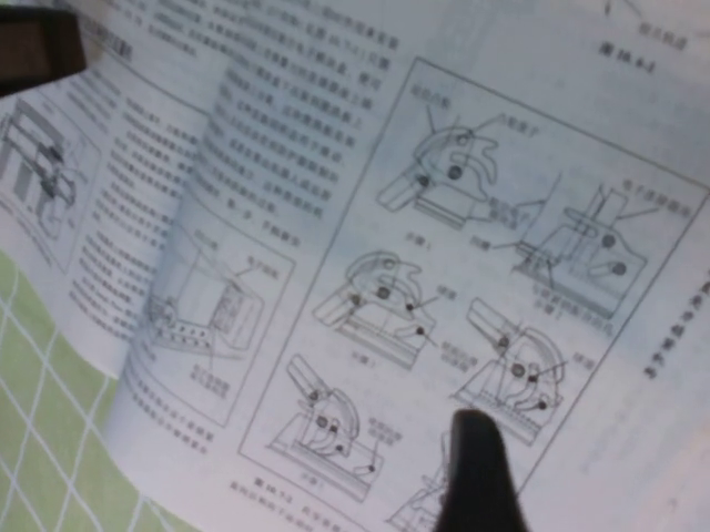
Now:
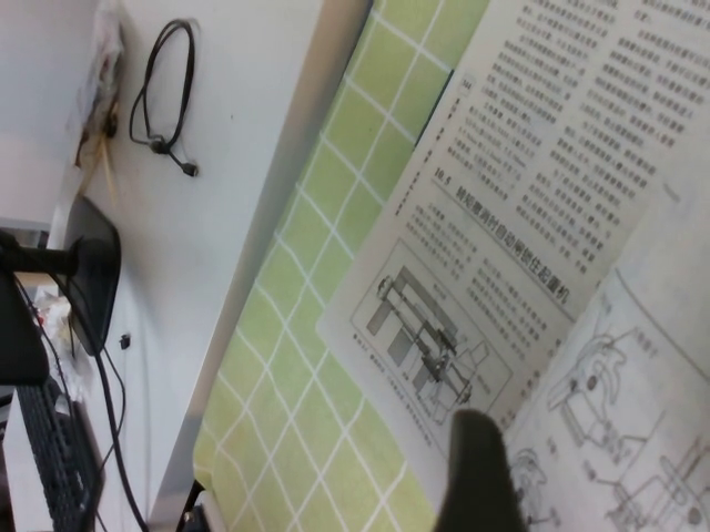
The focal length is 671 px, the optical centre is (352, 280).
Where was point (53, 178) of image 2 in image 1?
out of view
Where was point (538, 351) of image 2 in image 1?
[117, 118]
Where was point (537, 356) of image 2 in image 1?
[116, 123]
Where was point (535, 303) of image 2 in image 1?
[114, 77]
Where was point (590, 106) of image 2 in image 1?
out of view
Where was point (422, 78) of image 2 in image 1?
out of view
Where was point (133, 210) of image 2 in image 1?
out of view
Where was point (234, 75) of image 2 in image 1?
out of view
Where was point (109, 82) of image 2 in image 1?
out of view
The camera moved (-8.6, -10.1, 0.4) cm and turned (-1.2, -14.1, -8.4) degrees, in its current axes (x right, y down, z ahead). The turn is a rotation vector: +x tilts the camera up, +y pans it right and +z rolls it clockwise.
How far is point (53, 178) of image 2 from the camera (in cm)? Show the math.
In image 1: out of view, so can't triangulate
Depth ≈ 111.7 cm
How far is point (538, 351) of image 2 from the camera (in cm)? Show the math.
In image 1: (117, 118)
Lens distortion: small
With the camera's turn undone = (117, 118) rotated by (1.2, 14.1, 8.4) degrees = (315, 92)
Disparity in y = 92 - 351 = -259 px
Pixels from centre = 92 - 280 = -188 px
Depth = (focal length × move down - pixels from centre × move ahead) / disparity = (671 × (-10.1) - (-188) × 0.4) / (-259) = (-6777.1 - (-75.2)) / (-259) = -6701.9 / (-259) = 25.9 cm
